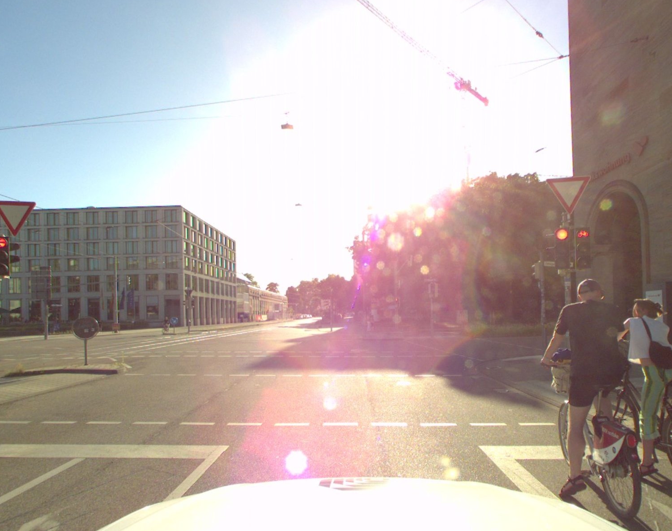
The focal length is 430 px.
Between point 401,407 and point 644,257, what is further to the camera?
point 644,257

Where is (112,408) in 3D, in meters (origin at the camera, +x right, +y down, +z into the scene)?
(-3.79, 2.41, 7.26)

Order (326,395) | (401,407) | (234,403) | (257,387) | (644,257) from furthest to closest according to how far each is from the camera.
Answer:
1. (644,257)
2. (257,387)
3. (326,395)
4. (234,403)
5. (401,407)

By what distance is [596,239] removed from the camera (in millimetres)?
13466

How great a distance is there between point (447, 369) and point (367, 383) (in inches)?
134

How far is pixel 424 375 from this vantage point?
1101cm

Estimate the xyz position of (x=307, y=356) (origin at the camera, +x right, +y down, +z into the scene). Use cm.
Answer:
(-106, 341, 1609)

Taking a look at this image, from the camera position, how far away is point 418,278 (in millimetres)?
43800

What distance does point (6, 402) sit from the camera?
25.5 feet

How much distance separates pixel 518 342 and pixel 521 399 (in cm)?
1371

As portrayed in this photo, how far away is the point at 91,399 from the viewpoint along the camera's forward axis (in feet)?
26.6

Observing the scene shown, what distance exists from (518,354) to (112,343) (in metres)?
24.1

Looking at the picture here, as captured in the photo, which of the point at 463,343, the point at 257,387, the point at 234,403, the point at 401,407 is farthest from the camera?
the point at 463,343

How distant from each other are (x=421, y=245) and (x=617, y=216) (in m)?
33.5

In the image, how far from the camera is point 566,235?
838 cm

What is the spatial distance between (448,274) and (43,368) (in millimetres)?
35532

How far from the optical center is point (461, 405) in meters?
7.03

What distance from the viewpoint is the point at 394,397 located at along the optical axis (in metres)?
7.99

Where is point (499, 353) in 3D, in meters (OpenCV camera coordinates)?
(6.26, 3.34, 16.15)

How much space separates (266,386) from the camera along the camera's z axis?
939 centimetres

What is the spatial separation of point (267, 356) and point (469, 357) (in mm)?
7494

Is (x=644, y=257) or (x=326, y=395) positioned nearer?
(x=326, y=395)

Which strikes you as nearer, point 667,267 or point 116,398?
point 116,398
